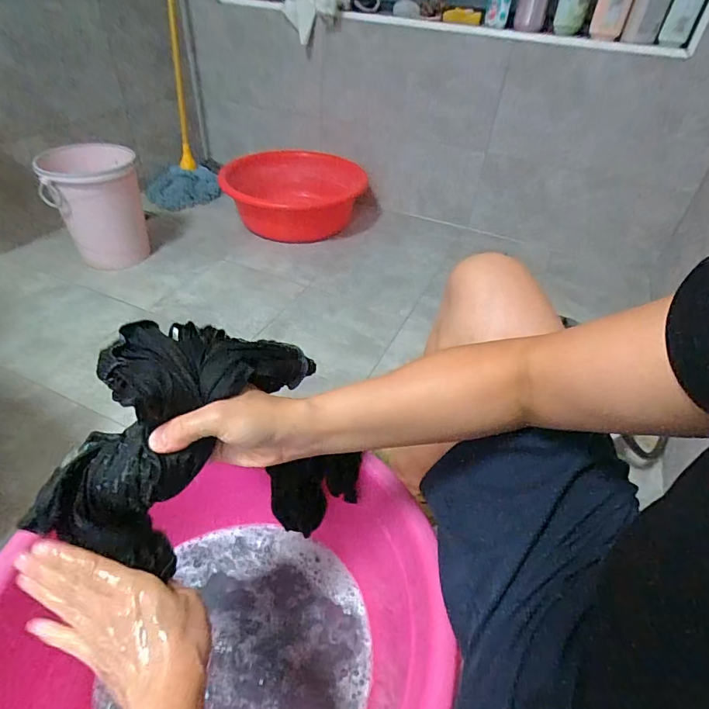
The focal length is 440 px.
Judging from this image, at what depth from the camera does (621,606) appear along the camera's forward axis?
0.256m

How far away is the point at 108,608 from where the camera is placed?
1.032ft

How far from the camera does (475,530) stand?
415 millimetres

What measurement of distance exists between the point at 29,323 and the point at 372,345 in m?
0.830

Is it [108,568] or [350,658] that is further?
[350,658]

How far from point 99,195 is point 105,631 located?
1156mm

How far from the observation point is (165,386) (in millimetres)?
328

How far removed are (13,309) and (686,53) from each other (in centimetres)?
181.0

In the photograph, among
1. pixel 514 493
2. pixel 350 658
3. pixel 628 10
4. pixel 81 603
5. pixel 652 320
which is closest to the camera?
pixel 652 320

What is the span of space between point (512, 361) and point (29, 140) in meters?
1.572

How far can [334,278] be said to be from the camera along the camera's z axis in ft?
4.240

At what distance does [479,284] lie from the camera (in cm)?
46.6

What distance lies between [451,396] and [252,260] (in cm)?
109.0

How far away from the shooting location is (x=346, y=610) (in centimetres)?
61.9

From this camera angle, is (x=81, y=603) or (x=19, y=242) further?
(x=19, y=242)

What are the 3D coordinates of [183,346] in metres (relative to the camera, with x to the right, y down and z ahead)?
(-0.140, -0.007, 0.362)

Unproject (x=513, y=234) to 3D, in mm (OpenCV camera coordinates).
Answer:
(514, -388, 1435)

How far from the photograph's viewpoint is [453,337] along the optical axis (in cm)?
47.7

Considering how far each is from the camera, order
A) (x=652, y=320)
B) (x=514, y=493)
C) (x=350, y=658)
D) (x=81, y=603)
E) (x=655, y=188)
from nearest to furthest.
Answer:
1. (x=652, y=320)
2. (x=81, y=603)
3. (x=514, y=493)
4. (x=350, y=658)
5. (x=655, y=188)

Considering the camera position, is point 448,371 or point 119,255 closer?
point 448,371

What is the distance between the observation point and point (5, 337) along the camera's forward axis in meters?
1.028

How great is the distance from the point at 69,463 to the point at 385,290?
3.336 ft

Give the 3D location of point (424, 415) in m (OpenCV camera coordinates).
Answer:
(0.058, 0.051, 0.369)
